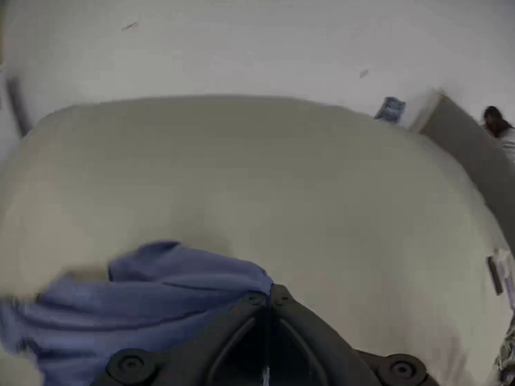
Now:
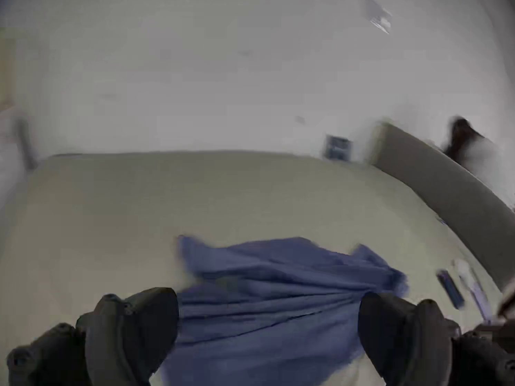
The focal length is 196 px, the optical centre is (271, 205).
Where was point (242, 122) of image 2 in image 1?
[299, 67]
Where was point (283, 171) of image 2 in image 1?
[351, 130]
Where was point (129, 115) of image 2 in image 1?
[152, 52]
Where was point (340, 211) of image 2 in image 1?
[417, 186]
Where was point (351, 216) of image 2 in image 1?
[427, 194]
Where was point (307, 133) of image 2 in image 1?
[365, 89]
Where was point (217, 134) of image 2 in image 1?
[267, 77]
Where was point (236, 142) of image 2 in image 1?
[289, 89]
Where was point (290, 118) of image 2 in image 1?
[350, 69]
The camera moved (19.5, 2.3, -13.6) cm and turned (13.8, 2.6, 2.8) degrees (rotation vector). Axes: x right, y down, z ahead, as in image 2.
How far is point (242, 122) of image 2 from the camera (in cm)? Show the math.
In image 1: (299, 67)
Lens distortion: too large to triangulate
Depth ≈ 90.2 cm
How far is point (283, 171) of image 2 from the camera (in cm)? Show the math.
In image 1: (351, 130)
Lens distortion: too large to triangulate
Depth ≈ 83.0 cm
